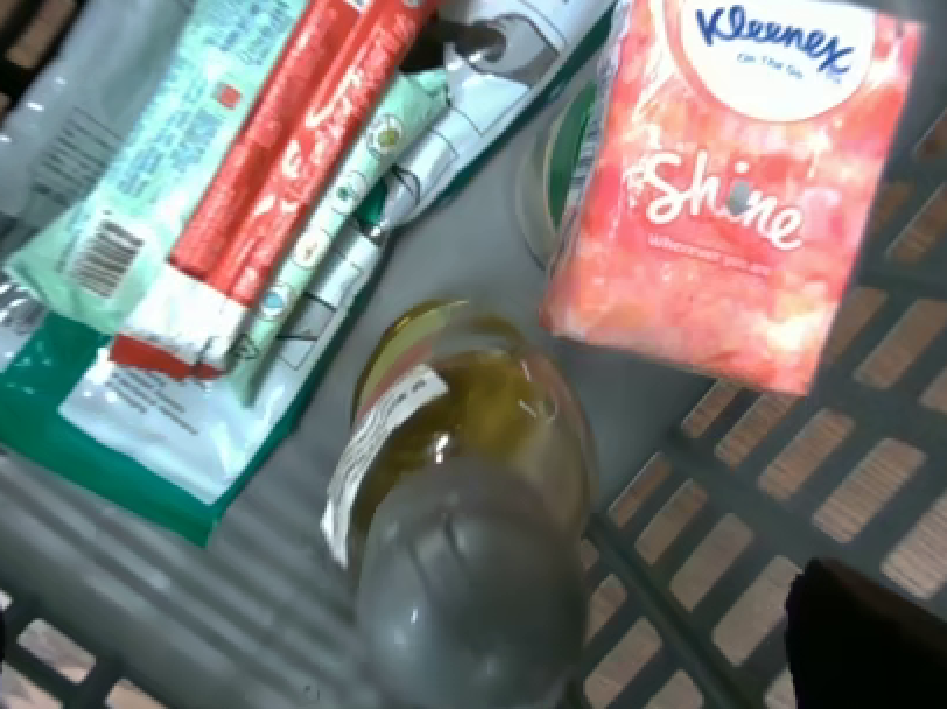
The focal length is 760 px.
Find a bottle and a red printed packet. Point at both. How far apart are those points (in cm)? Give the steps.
Bottle: pixel (465, 479), depth: about 10.8 cm
Red printed packet: pixel (754, 80), depth: about 13.8 cm
Difference in the image plane: about 8.7 cm
Depth difference = 13.8 - 10.8 = 3.0 cm
Distance = sqrt(difference in the image plane^2 + depth difference^2) = sqrt(8.7^2 + 3.0^2) = 9.2 cm
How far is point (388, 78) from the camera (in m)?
0.203
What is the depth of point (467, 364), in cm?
13.9
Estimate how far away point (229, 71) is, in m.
0.203
